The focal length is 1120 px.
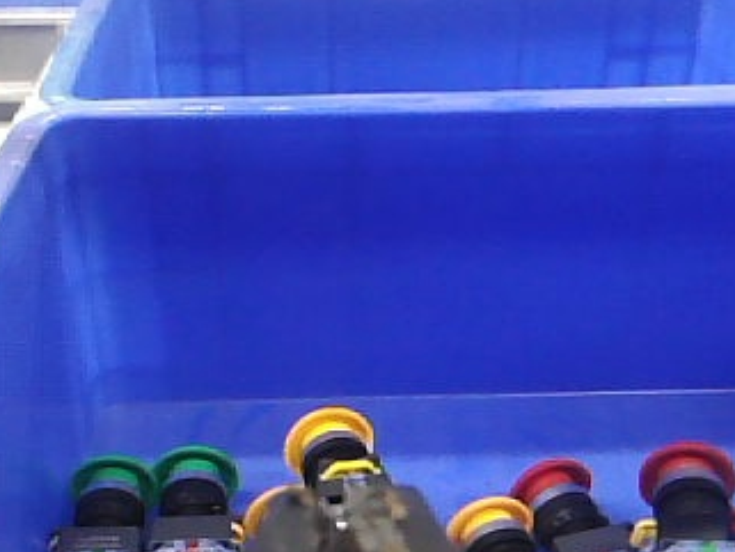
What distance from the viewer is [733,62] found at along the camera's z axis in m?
0.760

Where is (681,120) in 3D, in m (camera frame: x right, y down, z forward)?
(0.140, -0.069, 0.510)

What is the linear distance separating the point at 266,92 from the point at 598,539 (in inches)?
18.99

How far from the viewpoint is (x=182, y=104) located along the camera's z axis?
510 mm

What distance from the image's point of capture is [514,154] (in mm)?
514

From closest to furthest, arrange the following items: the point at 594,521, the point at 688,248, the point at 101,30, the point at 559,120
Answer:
the point at 594,521 → the point at 559,120 → the point at 688,248 → the point at 101,30

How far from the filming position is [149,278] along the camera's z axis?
53.7cm

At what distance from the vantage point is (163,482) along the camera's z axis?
488mm

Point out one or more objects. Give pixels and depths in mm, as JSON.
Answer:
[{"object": "yellow button", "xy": [333, 436], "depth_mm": 458}]

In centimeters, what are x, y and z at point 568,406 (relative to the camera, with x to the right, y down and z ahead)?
(10.3, 6.7, 57.5)

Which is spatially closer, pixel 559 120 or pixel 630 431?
pixel 559 120

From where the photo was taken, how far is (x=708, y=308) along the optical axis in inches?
22.09

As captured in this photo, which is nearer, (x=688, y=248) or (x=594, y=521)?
(x=594, y=521)

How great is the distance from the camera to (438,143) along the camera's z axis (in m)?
0.510

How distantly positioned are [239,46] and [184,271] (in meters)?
0.329

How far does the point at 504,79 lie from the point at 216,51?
0.702 ft

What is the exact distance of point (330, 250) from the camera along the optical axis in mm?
535

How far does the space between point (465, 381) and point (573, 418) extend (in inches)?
2.24
